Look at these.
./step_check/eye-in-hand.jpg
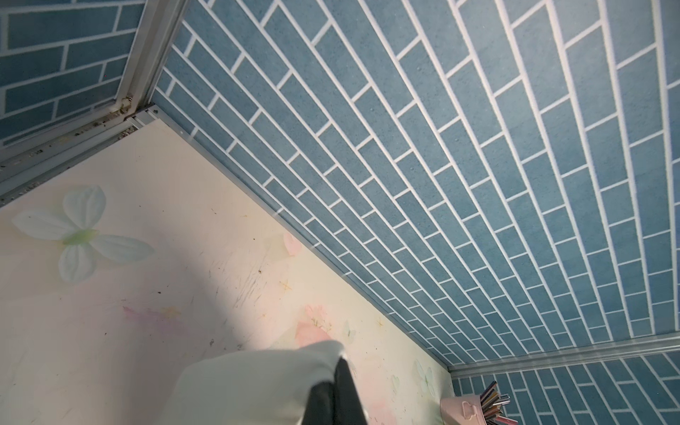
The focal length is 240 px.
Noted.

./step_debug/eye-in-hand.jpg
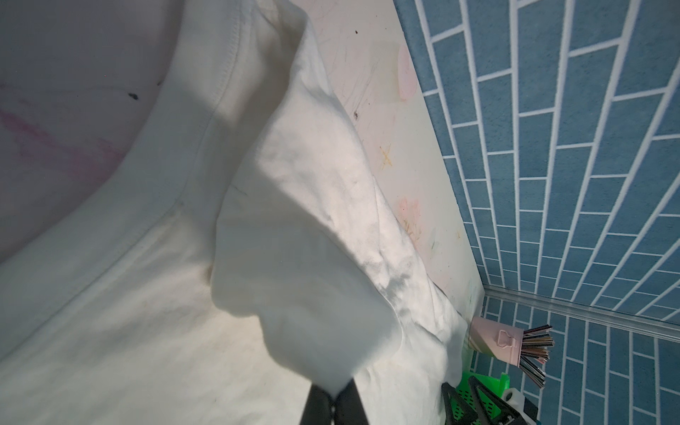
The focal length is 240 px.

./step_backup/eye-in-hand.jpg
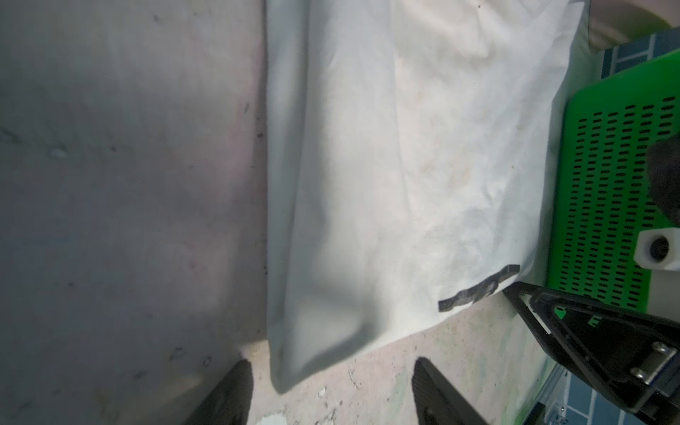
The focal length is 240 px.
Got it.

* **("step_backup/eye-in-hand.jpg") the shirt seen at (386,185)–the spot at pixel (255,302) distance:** 71 mm
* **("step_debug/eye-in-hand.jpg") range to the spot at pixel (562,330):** 719 mm
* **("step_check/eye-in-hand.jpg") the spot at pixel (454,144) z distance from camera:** 397 mm
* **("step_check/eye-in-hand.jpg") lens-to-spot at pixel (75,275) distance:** 255 mm
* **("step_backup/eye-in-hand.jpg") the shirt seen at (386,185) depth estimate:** 100 mm
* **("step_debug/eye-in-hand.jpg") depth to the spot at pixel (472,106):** 330 mm
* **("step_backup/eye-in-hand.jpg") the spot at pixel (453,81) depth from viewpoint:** 135 mm
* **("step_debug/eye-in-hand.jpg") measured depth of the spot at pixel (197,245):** 121 mm
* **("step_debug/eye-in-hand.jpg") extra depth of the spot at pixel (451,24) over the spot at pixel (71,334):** 173 mm
